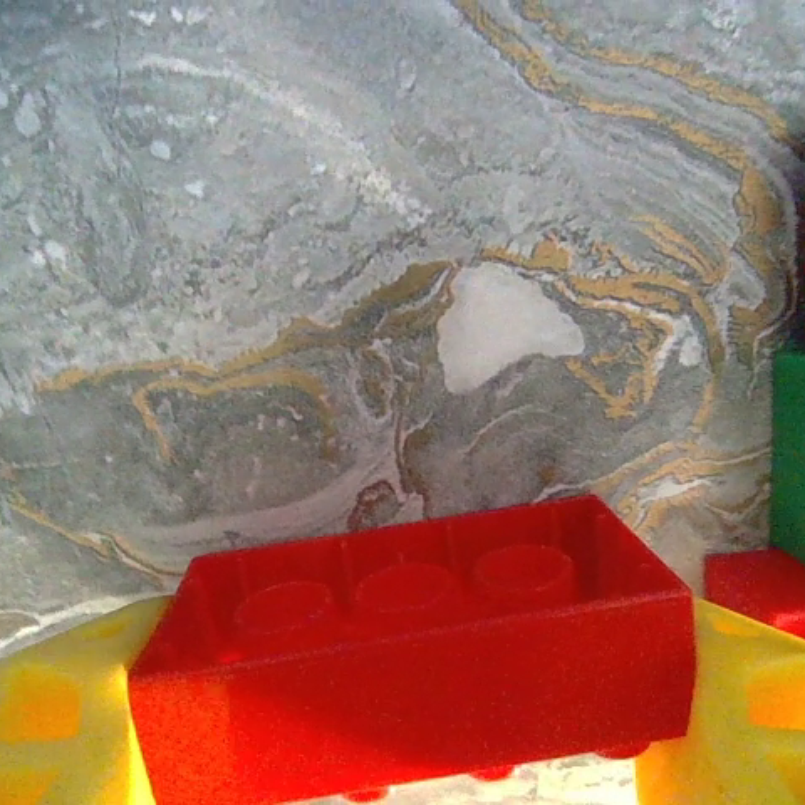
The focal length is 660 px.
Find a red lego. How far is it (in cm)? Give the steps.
Location: (369, 661)
Edge pixels: (132, 700), (692, 611)
Size in the image = √((692 - 132)² + (700 - 611)²) = 567 px
Actual size ≈ 6.6 cm
Depth = focal length × actual size / size in the image = 660 × 6.6 / 567 = 7.7 cm
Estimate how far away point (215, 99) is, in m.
0.090
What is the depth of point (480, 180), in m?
0.093
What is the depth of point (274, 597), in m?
0.091
